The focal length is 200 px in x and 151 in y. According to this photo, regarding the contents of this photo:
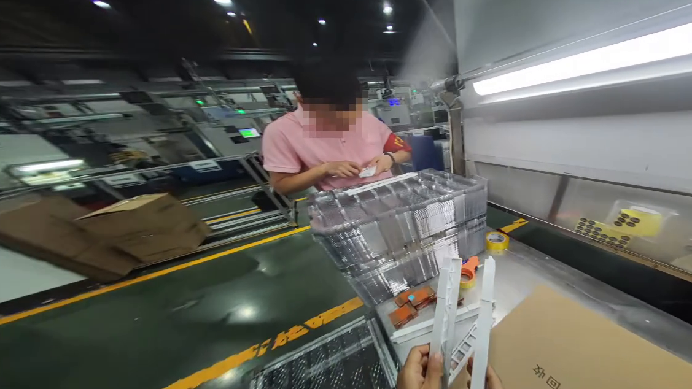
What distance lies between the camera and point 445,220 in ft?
1.832

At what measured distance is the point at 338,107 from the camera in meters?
0.682

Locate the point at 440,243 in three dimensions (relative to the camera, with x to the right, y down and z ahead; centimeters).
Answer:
(31.0, 22.7, 60.7)

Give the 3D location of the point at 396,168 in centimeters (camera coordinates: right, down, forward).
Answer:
(71.7, -52.1, 290.1)

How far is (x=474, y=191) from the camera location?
0.543m

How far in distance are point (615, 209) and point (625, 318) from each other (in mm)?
454

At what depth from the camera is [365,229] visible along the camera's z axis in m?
0.537

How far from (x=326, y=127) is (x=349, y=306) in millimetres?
1580

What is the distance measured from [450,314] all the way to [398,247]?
0.296 metres

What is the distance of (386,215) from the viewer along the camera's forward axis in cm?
52.6

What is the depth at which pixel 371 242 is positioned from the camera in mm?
557

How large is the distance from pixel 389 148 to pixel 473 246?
698 mm

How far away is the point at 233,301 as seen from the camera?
234.0 centimetres

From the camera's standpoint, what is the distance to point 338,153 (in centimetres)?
83.8

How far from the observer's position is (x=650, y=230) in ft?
0.751

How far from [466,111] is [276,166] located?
78.3 centimetres

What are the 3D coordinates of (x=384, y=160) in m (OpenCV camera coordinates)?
(0.145, -0.180, 0.793)

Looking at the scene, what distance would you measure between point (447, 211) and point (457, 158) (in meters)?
0.456
